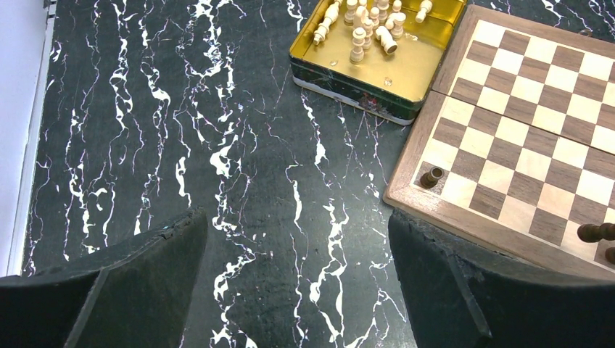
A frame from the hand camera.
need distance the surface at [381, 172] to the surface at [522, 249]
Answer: The distance from the surface at [381, 172] to the surface at [522, 249] is 6.4 inches.
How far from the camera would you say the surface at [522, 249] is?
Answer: From where the picture was taken, the surface at [522, 249] is about 12.3 inches away.
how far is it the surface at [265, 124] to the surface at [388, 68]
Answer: Going straight from the surface at [265, 124] to the surface at [388, 68] covers 7.0 inches.
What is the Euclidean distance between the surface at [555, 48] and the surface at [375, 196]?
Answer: Between the surface at [555, 48] and the surface at [375, 196], the distance is 11.1 inches.
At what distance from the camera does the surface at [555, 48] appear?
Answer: The surface at [555, 48] has a depth from the camera of 14.7 inches.
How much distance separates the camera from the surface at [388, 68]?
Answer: In camera coordinates, the surface at [388, 68] has a depth of 16.2 inches.
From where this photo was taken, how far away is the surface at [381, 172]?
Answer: The camera is separated from the surface at [381, 172] by 14.7 inches.
